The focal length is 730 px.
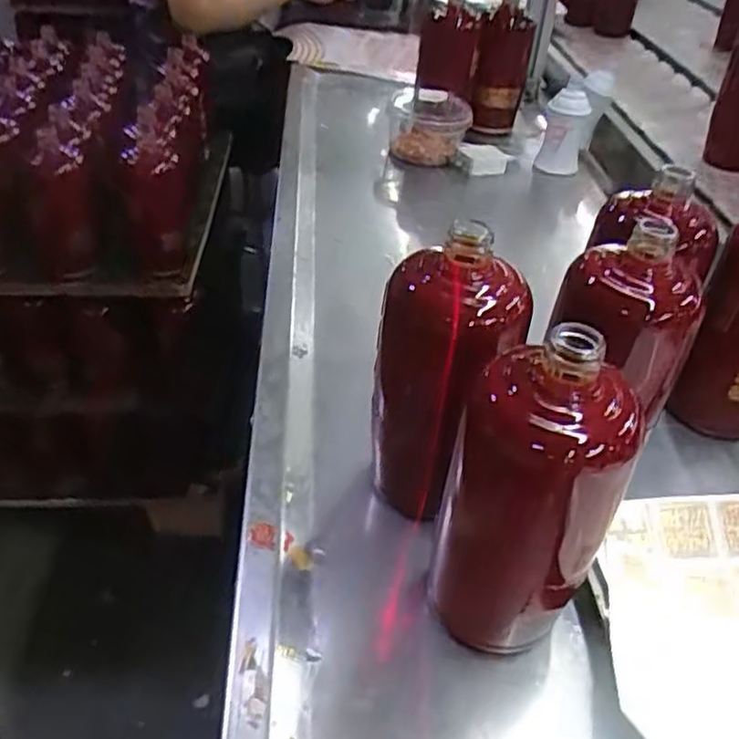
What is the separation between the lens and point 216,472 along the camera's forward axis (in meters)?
1.234

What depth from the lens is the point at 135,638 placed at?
46.35 inches

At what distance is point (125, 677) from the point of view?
1148 mm

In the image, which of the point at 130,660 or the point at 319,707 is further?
the point at 130,660

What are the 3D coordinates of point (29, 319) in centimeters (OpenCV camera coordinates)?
(-50.6, -7.4, 108.1)

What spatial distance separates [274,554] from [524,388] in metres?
0.198

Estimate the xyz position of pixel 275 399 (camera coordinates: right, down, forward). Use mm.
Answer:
(-69, 22, 539)

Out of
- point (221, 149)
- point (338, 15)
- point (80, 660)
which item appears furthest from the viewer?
point (338, 15)

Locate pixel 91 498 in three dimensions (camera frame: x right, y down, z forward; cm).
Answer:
(-46.7, 21.7, 122.0)

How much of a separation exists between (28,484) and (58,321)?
0.982ft

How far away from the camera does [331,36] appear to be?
1.468 m

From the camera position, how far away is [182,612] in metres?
1.202

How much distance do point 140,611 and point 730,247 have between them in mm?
1041

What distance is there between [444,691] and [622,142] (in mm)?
885

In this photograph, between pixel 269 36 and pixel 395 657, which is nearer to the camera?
pixel 395 657

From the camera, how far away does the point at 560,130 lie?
1003 millimetres

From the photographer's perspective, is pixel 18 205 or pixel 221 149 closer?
pixel 18 205

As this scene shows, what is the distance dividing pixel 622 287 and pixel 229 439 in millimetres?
882

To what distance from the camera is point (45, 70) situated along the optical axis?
47.85 inches

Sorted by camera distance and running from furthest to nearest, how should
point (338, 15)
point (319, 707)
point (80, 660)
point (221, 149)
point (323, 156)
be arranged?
1. point (338, 15)
2. point (221, 149)
3. point (80, 660)
4. point (323, 156)
5. point (319, 707)

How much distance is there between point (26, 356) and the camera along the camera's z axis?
1.107 metres

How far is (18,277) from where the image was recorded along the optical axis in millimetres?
967

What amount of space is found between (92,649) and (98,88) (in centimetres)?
88.0
